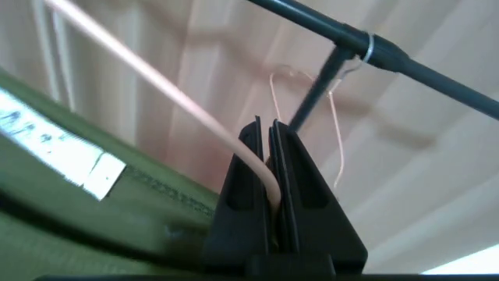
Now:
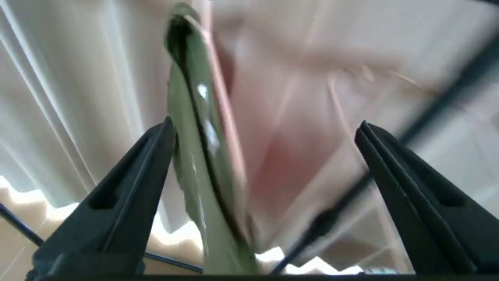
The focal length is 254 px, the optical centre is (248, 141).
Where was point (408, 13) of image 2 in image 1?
[323, 41]
